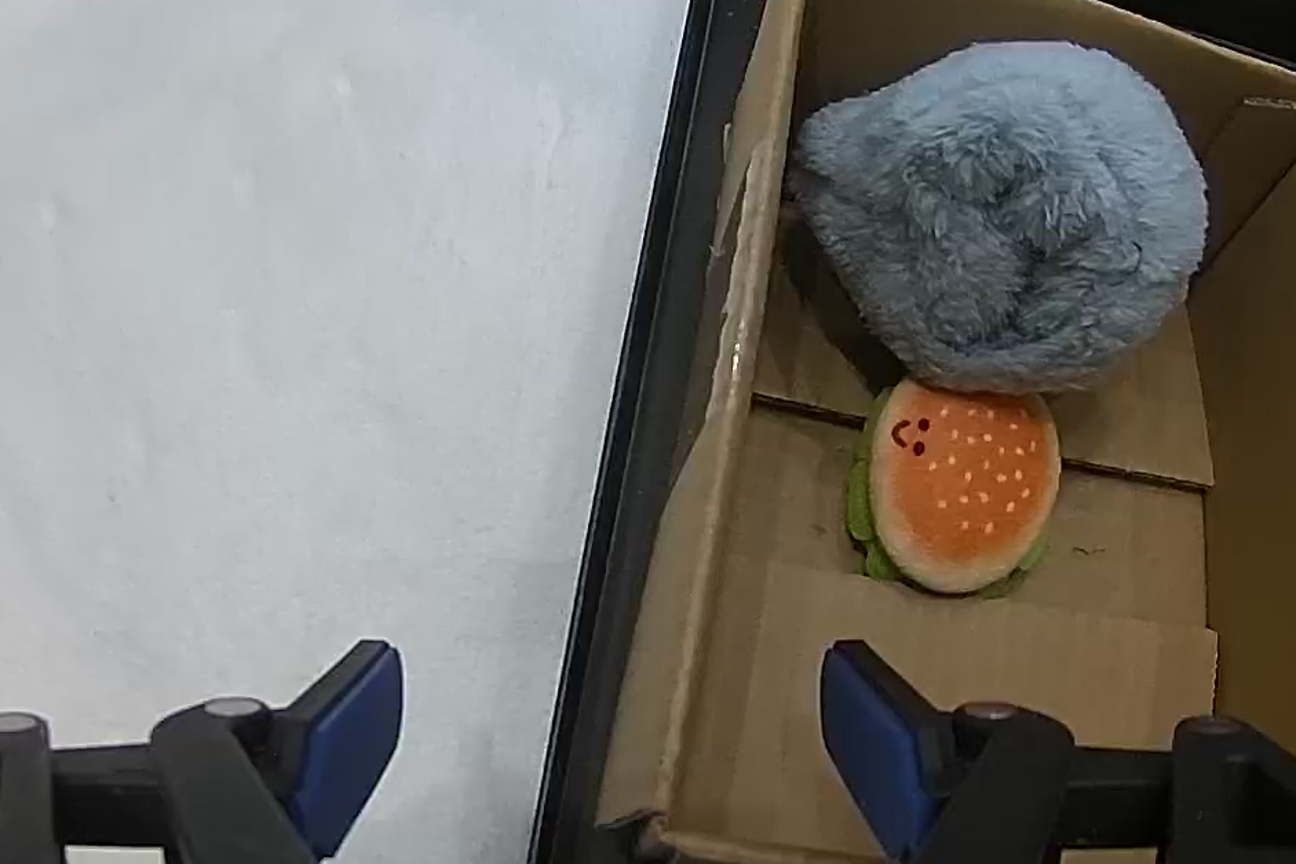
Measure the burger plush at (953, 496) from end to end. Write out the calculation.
True span ≈ 4.6 cm
Opposite edges: (940, 594), (968, 395)
Span in the image = √((968 - 940)² + (594 - 395)²) = 201 px
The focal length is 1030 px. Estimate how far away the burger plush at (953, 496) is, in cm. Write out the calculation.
Depth = focal length · true span / span in the image = 1030 · 4.6 / 201 = 23.6 cm
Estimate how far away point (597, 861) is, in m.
0.201
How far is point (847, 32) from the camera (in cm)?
22.9
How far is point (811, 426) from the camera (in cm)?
25.3
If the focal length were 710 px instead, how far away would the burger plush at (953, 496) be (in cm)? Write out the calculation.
Depth = focal length · true span / span in the image = 710 · 4.6 / 201 = 16.2 cm
